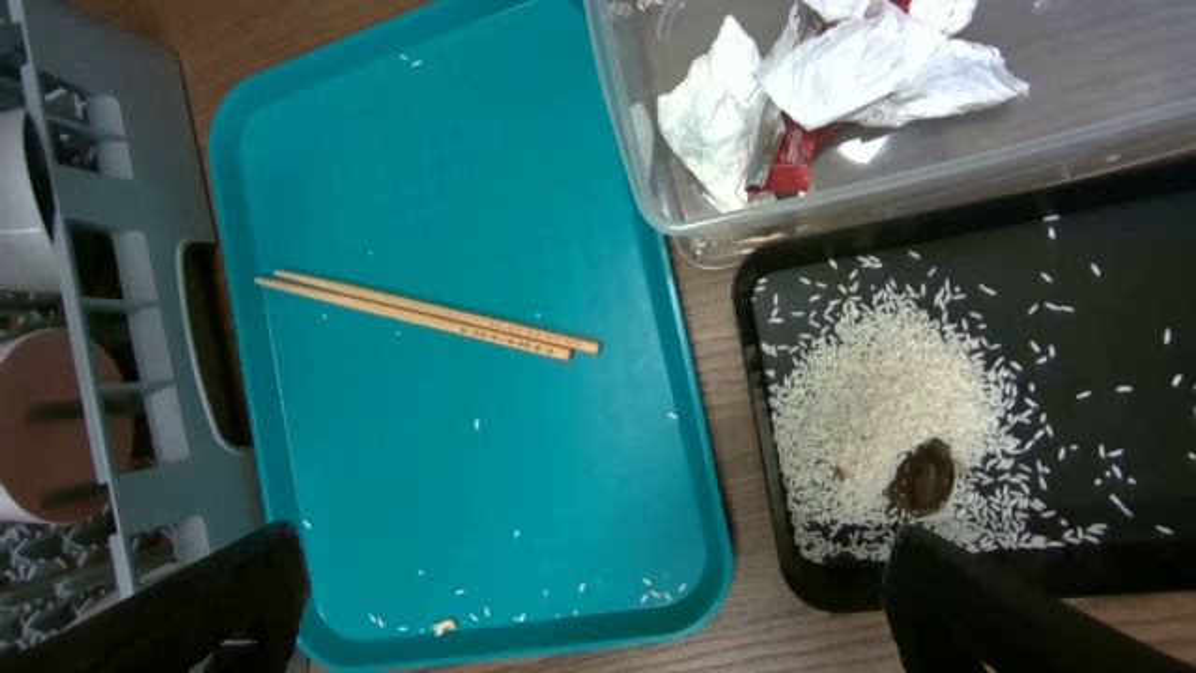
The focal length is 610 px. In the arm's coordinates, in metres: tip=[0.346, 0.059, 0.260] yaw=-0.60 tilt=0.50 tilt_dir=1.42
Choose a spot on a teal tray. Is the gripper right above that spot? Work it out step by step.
Teal tray: at (488, 473)
Spot straight below the gripper: (698, 407)
Offset right in the picture ≈ -0.133 m
Offset up in the picture ≈ -0.048 m
Picture right, in the arm's axes = (cos(yaw), sin(yaw)) = (cos(-0.60), sin(-0.60)) = (0.825, -0.565)
Picture up, in the arm's axes = (-sin(yaw), cos(yaw)) = (0.565, 0.825)
Move = offset right × picture right + offset up × picture up = -0.133 × (0.825, -0.565) + (-0.048) × (0.565, 0.825) = (-0.137, 0.036) m
Target = tip + move = (0.346, 0.059) + (-0.137, 0.036) = (0.209, 0.095) m
Length of the move = √((-0.137)² + 0.036²) = 0.142 m
Lined up (within 0.02 m)? 0.142 ≥ 0.02, so no
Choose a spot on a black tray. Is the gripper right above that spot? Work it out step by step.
Black tray: at (1127, 212)
Spot straight below the gripper: (698, 407)
Offset right in the picture ≈ 0.211 m
Offset up in the picture ≈ 0.103 m
Picture right, in the arm's axes = (cos(yaw), sin(yaw)) = (cos(-0.60), sin(-0.60)) = (0.825, -0.565)
Picture up, in the arm's axes = (-sin(yaw), cos(yaw)) = (0.565, 0.825)
Move = offset right × picture right + offset up × picture up = 0.211 × (0.825, -0.565) + 0.103 × (0.565, 0.825) = (0.232, -0.034) m
Target = tip + move = (0.346, 0.059) + (0.232, -0.034) = (0.578, 0.025) m
Length of the move = √(0.232² + (-0.034)²) = 0.234 m
Lined up (within 0.02 m)? 0.234 ≥ 0.02, so no
